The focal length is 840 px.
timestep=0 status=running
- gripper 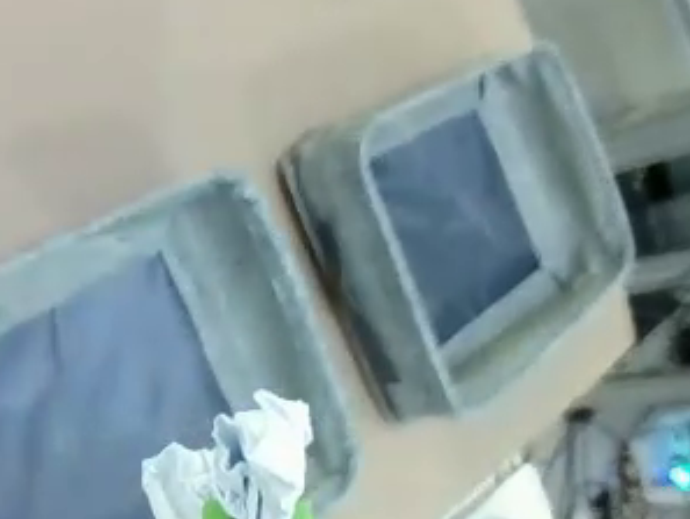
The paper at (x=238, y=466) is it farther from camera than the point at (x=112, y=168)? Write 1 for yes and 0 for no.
0

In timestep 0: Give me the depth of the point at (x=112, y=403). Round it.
50 cm

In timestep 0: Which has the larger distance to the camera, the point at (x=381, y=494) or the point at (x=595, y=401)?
the point at (x=595, y=401)

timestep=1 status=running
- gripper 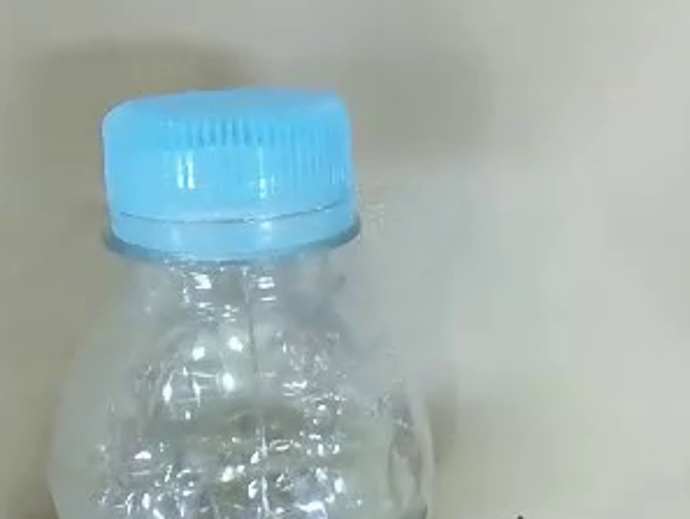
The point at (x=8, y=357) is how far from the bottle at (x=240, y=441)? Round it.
5 cm

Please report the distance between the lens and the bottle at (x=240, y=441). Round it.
10 cm

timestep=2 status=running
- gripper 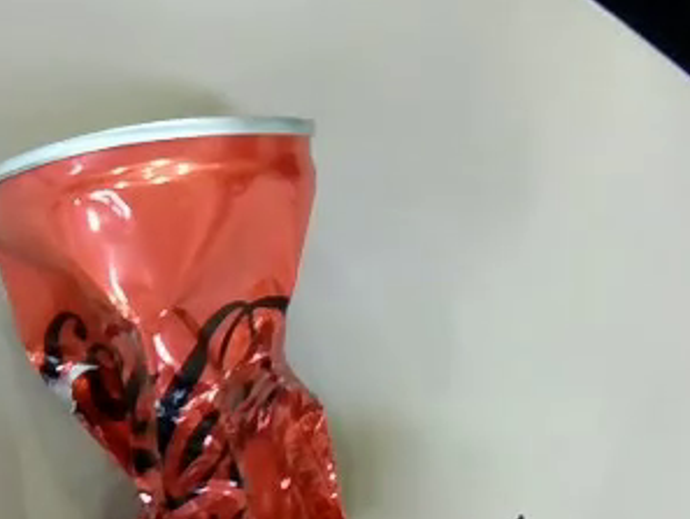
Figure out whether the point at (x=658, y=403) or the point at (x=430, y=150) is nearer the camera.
the point at (x=430, y=150)

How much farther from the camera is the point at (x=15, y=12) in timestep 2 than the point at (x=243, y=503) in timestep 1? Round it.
4 cm

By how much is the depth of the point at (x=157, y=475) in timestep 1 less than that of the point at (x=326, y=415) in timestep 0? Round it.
43 cm

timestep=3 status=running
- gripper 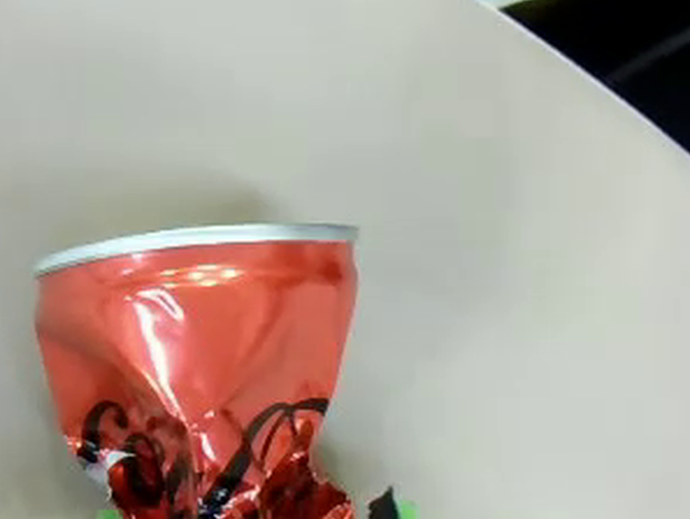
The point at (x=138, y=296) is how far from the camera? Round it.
11 cm

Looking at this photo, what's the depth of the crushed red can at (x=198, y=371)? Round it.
11 cm

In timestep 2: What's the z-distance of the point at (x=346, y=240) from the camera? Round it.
17 cm

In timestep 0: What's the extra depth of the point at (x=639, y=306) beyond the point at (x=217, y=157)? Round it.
143 cm

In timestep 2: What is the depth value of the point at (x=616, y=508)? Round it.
21 cm

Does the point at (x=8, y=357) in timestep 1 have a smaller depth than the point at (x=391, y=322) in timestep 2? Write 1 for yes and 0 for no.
1

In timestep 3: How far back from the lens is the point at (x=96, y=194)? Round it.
15 cm

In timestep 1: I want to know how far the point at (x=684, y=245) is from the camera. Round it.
16 cm

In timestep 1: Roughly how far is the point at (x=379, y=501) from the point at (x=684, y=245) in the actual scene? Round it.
9 cm

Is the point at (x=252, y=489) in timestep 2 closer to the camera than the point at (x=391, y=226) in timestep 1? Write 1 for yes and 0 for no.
1

